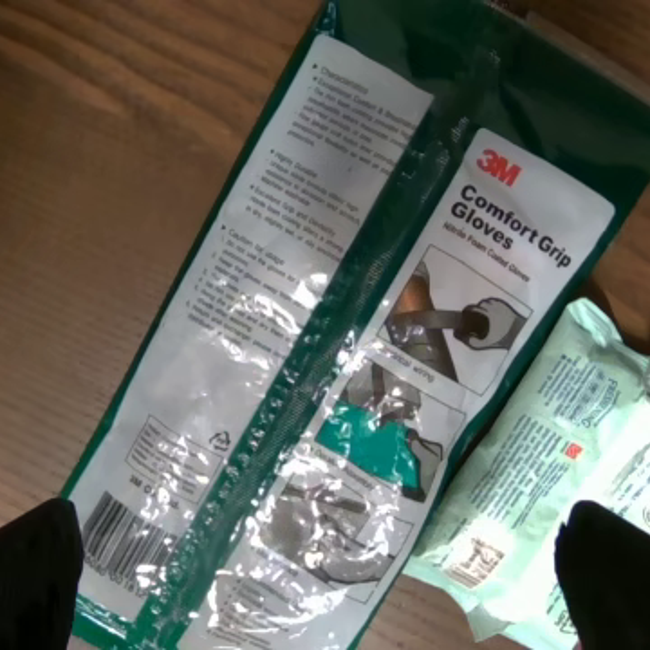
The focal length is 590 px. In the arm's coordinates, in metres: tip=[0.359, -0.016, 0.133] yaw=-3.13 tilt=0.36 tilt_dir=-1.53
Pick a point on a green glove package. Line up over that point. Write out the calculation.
Green glove package: pixel (445, 168)
Spot straight below the gripper: (315, 382)
Gap right in the image ≈ 0.046 m
Gap up in the image ≈ 0.078 m
Image right, in the arm's axes = (cos(yaw), sin(yaw)) = (cos(-3.13), sin(-3.13)) = (-1.000, -0.012)
Image up, in the arm's axes = (-sin(yaw), cos(yaw)) = (0.012, -1.000)
Move = gap right · image right + gap up · image up = 0.046 · (-1.000, -0.012) + 0.078 · (0.012, -1.000) = (-0.045, -0.079) m
Goal = tip + move = (0.359, -0.016) + (-0.045, -0.079) = (0.314, -0.095) m
Distance to move = √((-0.045)² + (-0.079)²) = 0.091 m
Lined up before the move (within 0.02 m)? 0.091 ≥ 0.02, so no
